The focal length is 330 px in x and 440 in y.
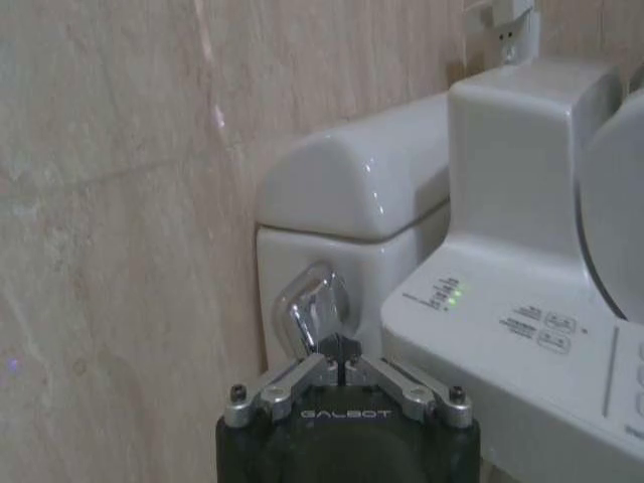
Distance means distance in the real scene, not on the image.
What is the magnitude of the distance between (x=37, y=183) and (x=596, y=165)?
0.346m

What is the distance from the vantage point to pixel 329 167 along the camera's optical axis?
10.05 inches

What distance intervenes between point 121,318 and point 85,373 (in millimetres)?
36

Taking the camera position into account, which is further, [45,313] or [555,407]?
[45,313]

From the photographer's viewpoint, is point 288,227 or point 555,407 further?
point 288,227

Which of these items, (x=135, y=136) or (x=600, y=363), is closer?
(x=600, y=363)

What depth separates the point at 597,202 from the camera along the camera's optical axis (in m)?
0.176

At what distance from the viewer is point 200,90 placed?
0.302 metres

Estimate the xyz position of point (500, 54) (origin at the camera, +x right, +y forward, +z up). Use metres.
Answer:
(0.365, 0.673, 0.304)

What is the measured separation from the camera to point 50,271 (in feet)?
0.733

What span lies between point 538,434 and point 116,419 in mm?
279

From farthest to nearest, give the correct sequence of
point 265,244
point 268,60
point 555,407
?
point 268,60 > point 265,244 > point 555,407

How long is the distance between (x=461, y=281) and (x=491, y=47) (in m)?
0.653

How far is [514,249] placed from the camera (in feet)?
0.680

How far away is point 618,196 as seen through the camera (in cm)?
17.0

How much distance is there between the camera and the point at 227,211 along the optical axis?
0.320 m

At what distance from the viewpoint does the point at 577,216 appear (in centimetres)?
18.5

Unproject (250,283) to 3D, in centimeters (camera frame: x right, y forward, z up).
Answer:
(-7.9, 33.5, -2.7)

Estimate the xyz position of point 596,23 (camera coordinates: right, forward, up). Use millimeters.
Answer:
(516, 614, 323)

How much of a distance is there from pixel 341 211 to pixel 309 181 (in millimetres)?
36

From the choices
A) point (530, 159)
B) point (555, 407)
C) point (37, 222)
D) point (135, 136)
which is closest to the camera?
point (555, 407)

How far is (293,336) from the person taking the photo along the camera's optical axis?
0.206 m

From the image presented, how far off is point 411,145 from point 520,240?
0.346 feet
